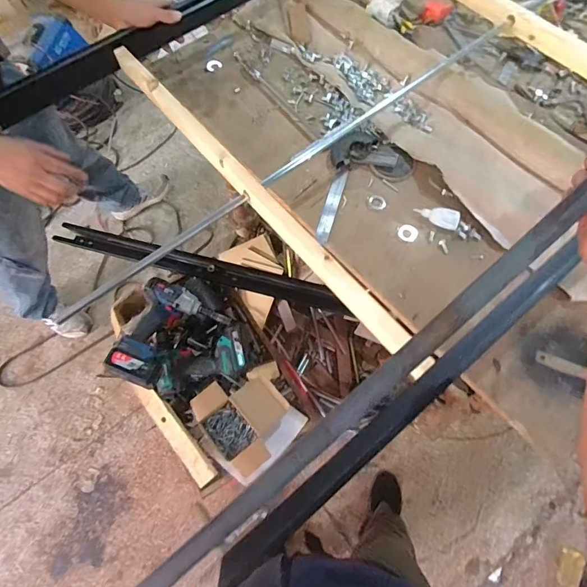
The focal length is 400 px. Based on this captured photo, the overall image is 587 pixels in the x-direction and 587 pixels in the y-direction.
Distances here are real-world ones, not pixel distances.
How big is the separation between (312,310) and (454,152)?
866 mm

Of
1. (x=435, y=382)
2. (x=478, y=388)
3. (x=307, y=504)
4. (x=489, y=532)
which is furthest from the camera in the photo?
(x=489, y=532)

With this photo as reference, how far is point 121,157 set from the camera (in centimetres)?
205.3

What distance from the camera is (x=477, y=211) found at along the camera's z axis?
79.8 cm

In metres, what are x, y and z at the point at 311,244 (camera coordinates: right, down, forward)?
(0.030, -0.081, 0.661)

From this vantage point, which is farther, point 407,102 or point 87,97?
point 87,97

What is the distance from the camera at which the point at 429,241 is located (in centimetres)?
79.7

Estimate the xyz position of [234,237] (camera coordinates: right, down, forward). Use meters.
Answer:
(-0.274, -0.259, 1.851)

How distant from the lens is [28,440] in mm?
1500

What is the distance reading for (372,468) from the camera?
4.562 feet

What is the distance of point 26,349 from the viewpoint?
5.430 ft

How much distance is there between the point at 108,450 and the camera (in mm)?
1477

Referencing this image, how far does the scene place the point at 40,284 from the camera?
4.661 feet

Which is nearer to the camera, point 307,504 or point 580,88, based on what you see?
point 307,504

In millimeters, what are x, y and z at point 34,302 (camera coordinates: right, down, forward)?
(-947, 32, 1460)

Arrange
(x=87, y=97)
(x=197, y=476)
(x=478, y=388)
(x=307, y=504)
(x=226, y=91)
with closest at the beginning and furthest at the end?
(x=307, y=504) → (x=478, y=388) → (x=197, y=476) → (x=226, y=91) → (x=87, y=97)

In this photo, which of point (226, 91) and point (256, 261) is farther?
point (256, 261)

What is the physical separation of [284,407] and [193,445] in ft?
0.736

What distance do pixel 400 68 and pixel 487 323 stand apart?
27.59 inches

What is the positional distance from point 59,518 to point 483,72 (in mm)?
1897

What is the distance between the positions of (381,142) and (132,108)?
73.07 inches

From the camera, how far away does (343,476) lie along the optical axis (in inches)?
19.91

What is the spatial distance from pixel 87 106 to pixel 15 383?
4.443ft
